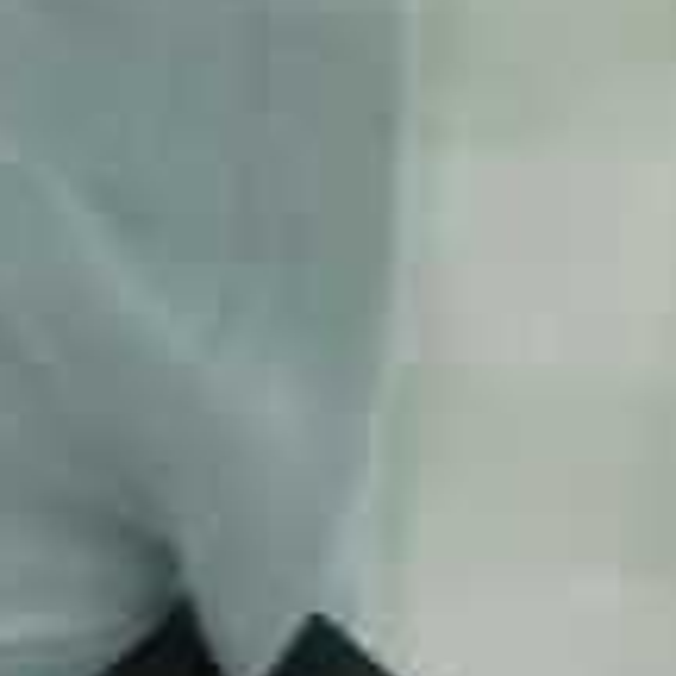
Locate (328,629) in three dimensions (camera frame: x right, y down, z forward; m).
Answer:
(-0.001, 0.036, 0.176)

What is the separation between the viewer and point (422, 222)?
0.26 metres

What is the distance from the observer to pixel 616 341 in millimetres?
269

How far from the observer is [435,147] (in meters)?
0.25

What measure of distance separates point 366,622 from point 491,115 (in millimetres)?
103

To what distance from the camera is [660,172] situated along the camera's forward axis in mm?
258

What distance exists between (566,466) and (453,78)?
0.08 m

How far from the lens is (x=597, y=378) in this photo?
0.27 m

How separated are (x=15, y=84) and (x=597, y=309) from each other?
11.2 cm

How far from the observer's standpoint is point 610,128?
0.25 meters

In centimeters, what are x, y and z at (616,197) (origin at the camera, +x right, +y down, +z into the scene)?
(4.9, -2.5, 25.9)

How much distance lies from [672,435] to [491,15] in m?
0.09

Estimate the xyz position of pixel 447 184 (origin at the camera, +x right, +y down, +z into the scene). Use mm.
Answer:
(19, -27, 255)

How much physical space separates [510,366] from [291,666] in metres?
0.12

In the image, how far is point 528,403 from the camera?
0.27m

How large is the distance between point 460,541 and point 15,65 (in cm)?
12.3

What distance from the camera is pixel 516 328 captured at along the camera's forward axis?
0.27 metres

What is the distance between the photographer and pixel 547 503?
28.0 cm
